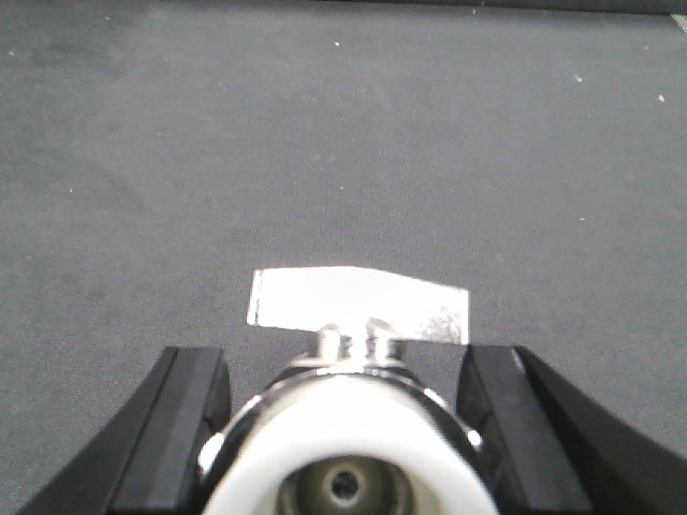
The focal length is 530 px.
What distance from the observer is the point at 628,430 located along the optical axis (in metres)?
0.082

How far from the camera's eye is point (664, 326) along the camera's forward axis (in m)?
0.430

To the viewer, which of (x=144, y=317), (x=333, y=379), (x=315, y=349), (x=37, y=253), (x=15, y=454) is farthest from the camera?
(x=37, y=253)

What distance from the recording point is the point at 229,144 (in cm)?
58.0

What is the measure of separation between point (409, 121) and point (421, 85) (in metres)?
0.077

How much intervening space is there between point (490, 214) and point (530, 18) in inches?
16.97

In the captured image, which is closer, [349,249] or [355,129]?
[349,249]

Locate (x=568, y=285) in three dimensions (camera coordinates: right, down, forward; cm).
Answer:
(19.2, 3.9, 45.6)

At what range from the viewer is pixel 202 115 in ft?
1.978

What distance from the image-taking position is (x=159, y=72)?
2.131ft

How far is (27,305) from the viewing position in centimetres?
42.2

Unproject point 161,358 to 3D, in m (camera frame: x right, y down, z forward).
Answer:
(-0.035, 0.023, 0.104)

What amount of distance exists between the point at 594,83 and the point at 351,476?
68.0 cm

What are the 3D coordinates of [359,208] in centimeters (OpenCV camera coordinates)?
(1.6, -3.0, 51.3)

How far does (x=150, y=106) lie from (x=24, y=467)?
403 millimetres

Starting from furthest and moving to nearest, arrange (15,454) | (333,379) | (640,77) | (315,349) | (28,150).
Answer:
(640,77) > (28,150) > (15,454) > (315,349) > (333,379)

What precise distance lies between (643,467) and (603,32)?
2.611 ft

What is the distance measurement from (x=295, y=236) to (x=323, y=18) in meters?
0.392

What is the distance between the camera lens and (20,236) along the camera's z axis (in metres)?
0.476

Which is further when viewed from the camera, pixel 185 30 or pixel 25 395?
pixel 185 30

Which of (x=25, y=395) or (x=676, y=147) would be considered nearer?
(x=25, y=395)

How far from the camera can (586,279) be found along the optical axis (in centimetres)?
46.1

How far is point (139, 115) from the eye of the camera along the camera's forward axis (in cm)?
60.4
